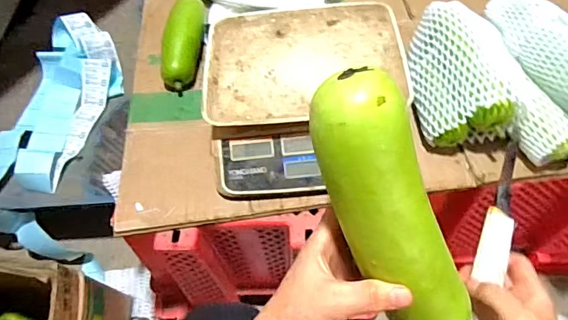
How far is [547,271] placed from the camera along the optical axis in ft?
2.528

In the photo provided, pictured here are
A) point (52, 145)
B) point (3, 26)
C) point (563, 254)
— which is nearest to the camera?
point (563, 254)

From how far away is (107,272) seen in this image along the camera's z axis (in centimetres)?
86.2

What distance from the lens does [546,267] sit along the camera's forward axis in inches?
30.15

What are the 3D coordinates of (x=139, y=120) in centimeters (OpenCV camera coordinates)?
(-21.7, -6.2, 67.9)

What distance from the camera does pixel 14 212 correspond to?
822mm

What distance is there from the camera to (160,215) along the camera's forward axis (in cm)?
60.4

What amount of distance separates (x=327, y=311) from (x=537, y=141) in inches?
15.41

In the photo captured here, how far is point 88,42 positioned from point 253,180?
56.3 cm

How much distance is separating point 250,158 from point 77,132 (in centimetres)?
45.1

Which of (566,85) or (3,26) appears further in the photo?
(3,26)

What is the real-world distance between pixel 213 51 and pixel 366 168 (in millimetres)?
413

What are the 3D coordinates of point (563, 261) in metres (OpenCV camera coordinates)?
(0.485, 0.173, 0.760)

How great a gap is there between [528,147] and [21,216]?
0.840 metres

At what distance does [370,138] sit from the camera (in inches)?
11.27

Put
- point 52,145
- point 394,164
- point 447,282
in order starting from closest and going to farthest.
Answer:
1. point 394,164
2. point 447,282
3. point 52,145

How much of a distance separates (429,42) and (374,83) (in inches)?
14.82

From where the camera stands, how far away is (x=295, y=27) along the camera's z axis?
0.650 meters

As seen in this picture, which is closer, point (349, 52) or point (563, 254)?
point (349, 52)

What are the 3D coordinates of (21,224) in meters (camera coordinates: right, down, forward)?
(-0.467, 0.110, 0.831)

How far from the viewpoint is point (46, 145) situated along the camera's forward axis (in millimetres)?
854

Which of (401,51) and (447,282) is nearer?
(447,282)

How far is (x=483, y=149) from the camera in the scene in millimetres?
609
